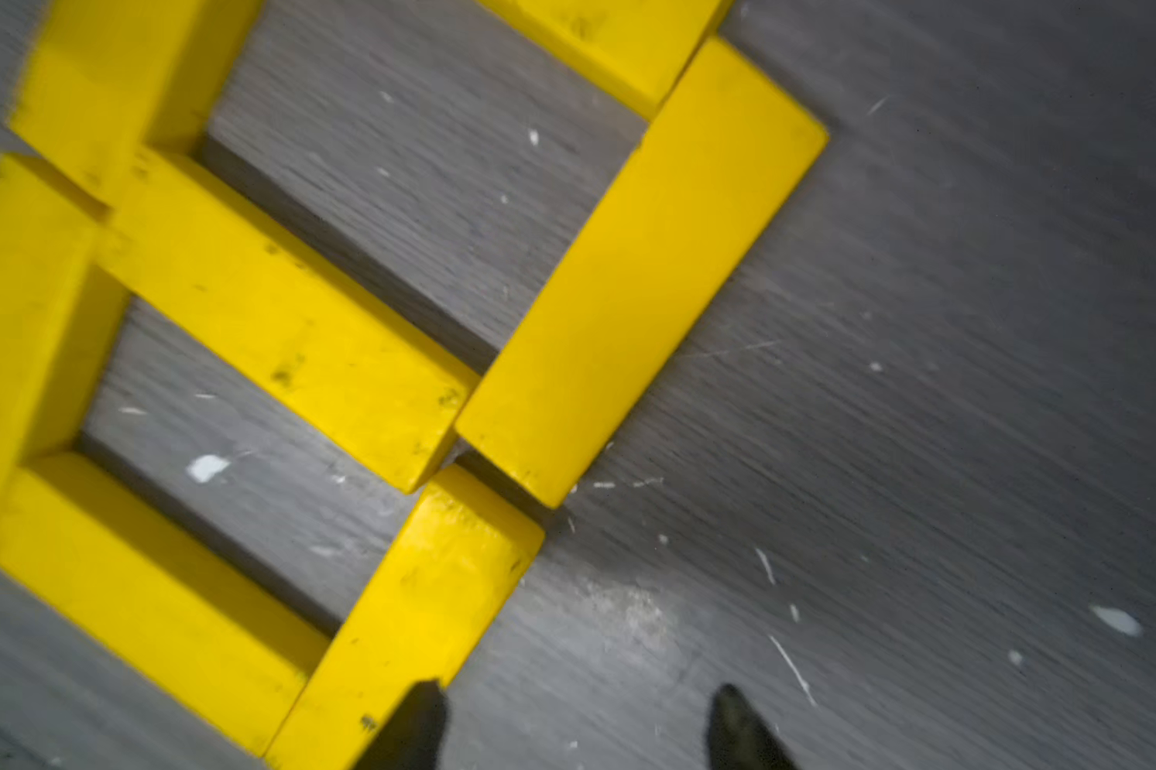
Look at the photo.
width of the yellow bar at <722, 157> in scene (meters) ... 0.027
